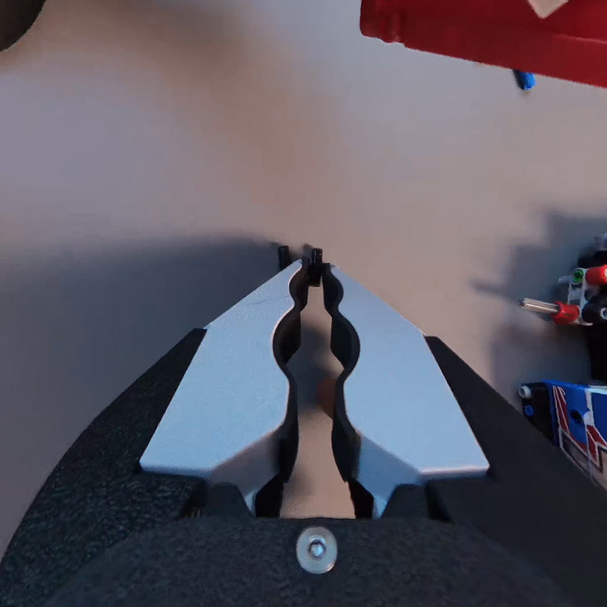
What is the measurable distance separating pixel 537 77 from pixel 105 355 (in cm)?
23.6

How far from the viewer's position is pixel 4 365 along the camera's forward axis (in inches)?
5.65

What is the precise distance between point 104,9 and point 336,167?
0.12 m

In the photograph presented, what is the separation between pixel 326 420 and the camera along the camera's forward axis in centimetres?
15.1

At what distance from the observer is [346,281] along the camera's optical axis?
0.12 meters

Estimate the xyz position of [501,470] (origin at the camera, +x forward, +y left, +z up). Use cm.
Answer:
(6.2, -3.6, -3.0)

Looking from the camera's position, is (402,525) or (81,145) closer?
(402,525)

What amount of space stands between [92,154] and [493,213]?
0.582ft

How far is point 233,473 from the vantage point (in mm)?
66

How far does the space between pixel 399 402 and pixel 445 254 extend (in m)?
0.10

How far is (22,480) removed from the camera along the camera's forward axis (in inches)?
5.55

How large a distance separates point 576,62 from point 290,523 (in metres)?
0.10

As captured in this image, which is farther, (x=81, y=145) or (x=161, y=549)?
(x=81, y=145)

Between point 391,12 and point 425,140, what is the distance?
0.252 ft

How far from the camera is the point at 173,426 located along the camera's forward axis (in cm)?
7.2

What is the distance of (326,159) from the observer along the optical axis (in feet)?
0.52

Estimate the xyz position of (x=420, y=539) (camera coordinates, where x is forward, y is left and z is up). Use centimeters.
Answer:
(5.0, -1.7, -3.3)

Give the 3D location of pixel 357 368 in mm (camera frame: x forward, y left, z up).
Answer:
(84, -13, -16)

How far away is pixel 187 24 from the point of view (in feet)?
0.52

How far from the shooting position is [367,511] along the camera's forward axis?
5.83 inches
